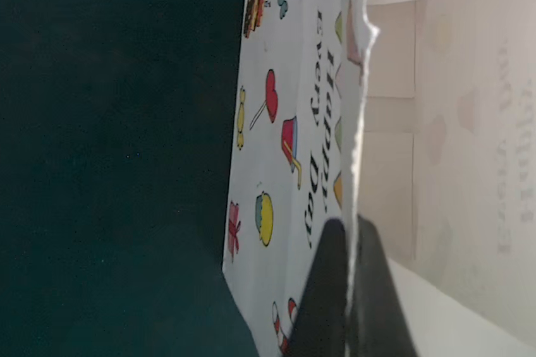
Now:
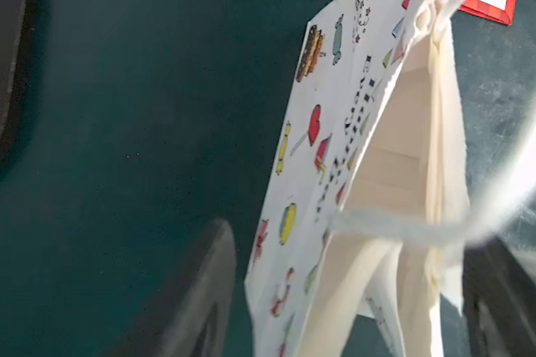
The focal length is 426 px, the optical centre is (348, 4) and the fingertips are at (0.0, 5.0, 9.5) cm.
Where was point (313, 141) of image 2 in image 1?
[273, 117]
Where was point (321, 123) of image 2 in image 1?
[279, 95]
